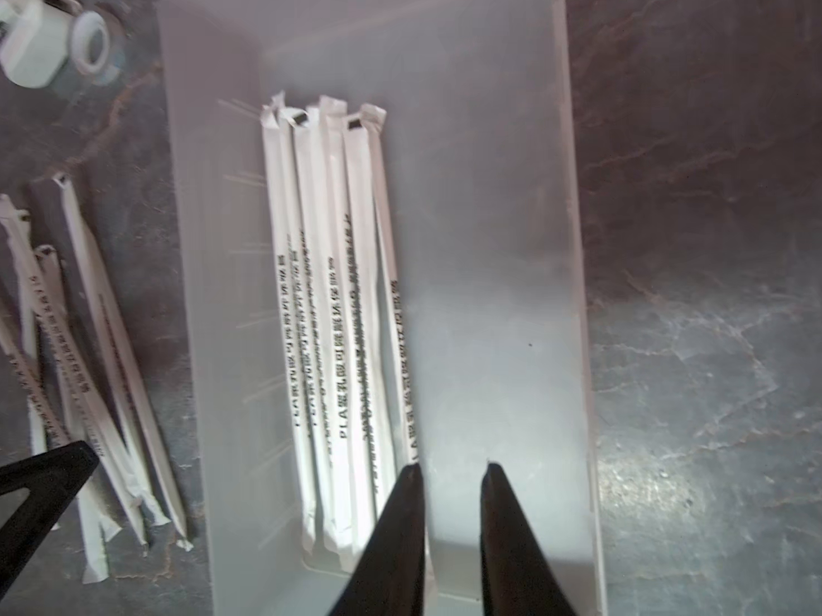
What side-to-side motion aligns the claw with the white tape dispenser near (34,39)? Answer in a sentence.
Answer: The off-center distance of the white tape dispenser near (34,39) from the gripper centerline is 28.5 cm left.
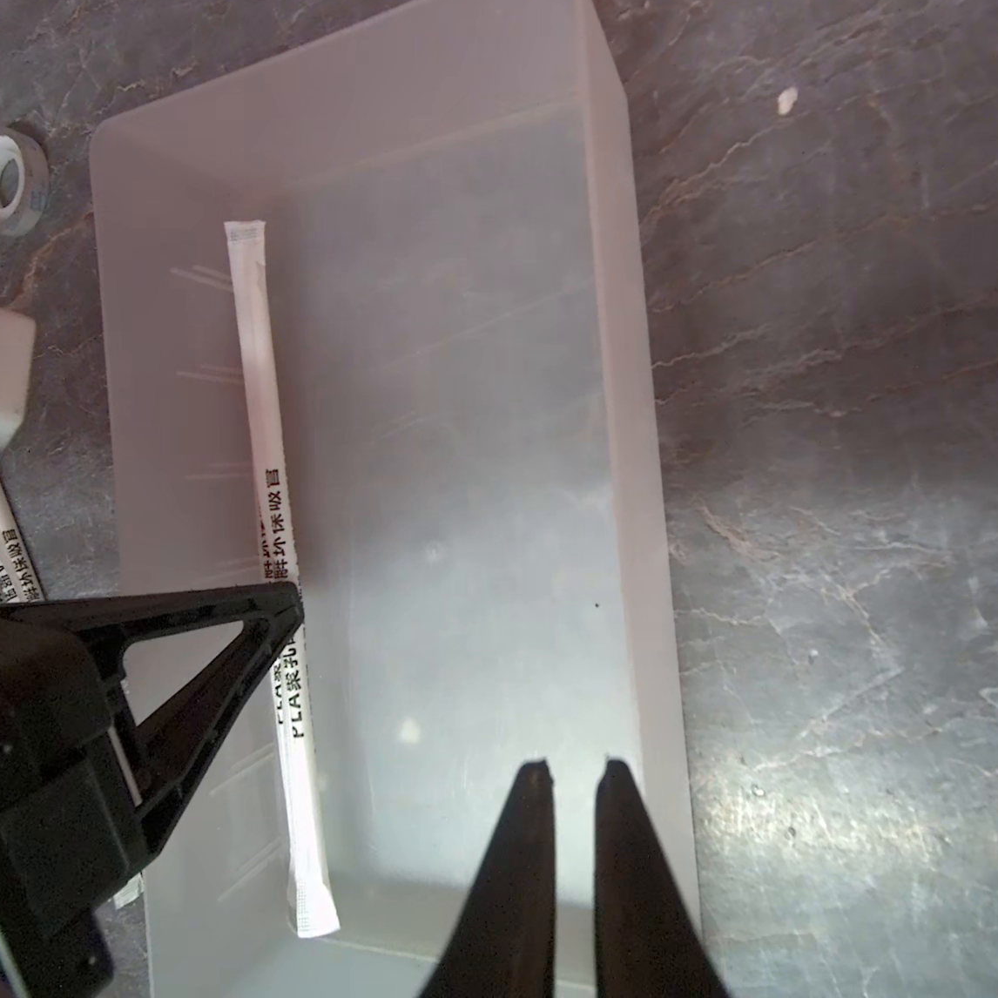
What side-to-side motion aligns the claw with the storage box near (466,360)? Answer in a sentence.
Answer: The off-center distance of the storage box near (466,360) from the gripper centerline is 3.8 cm left.
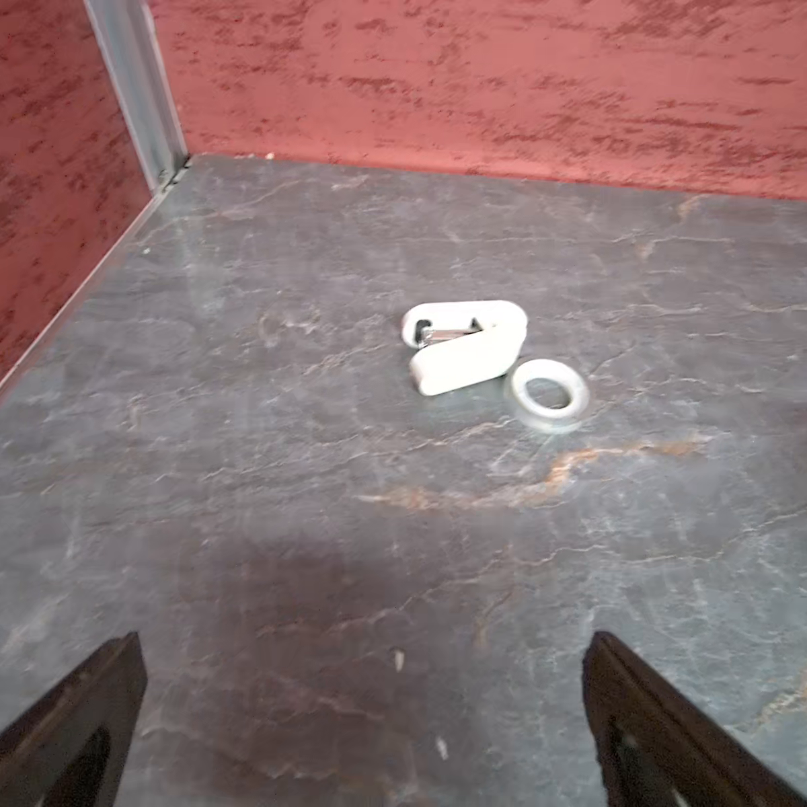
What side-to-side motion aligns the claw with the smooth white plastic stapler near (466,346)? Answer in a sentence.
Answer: The off-center distance of the smooth white plastic stapler near (466,346) from the gripper centerline is 5.8 cm right.
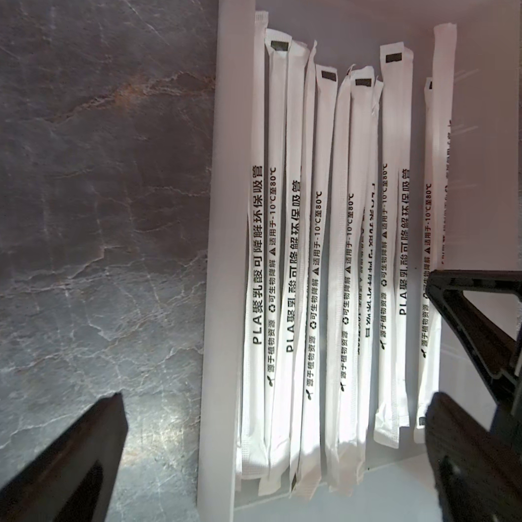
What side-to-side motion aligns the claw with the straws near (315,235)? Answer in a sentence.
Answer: The off-center distance of the straws near (315,235) from the gripper centerline is 2.5 cm right.
